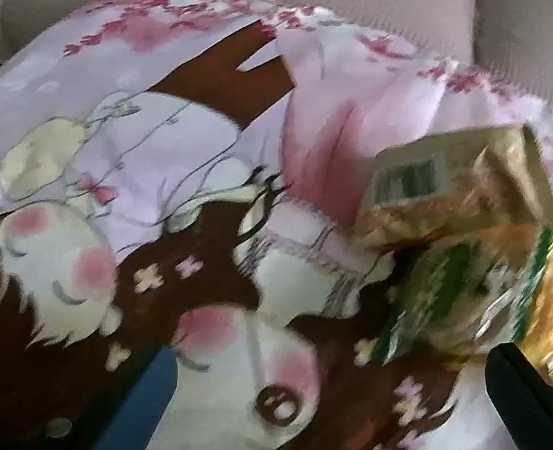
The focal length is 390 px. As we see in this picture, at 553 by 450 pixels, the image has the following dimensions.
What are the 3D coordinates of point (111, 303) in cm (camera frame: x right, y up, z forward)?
(-8.0, -3.6, 17.1)

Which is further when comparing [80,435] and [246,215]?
[246,215]

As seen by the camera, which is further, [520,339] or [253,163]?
[253,163]

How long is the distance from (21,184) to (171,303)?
0.126 meters

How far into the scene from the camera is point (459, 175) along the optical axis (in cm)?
15.5

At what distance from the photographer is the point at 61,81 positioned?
24.7 centimetres

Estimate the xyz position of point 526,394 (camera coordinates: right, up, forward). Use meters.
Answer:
(0.061, -0.043, 0.075)

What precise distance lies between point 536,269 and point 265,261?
0.402 feet

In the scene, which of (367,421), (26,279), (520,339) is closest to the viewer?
(520,339)

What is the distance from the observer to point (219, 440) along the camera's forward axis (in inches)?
5.59

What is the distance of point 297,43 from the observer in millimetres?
276

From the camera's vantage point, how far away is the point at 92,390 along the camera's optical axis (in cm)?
14.9

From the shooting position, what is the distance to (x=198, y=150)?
0.696 feet

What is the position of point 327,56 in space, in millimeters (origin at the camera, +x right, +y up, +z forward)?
(35, 126, 268)

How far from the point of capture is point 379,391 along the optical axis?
0.506 feet

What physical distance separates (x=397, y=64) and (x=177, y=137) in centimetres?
17.5

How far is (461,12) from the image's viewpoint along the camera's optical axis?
41.4 centimetres

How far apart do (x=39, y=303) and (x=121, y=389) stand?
0.114m

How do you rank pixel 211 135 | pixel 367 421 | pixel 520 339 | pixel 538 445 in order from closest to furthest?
1. pixel 538 445
2. pixel 520 339
3. pixel 367 421
4. pixel 211 135

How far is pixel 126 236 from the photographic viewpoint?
0.188 m

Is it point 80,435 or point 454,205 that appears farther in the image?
point 454,205

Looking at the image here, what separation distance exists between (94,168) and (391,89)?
0.656 ft

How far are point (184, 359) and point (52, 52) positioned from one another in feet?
0.929
